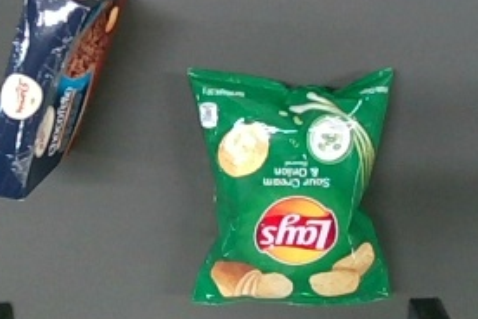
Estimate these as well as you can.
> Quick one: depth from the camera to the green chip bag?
about 51.5 centimetres
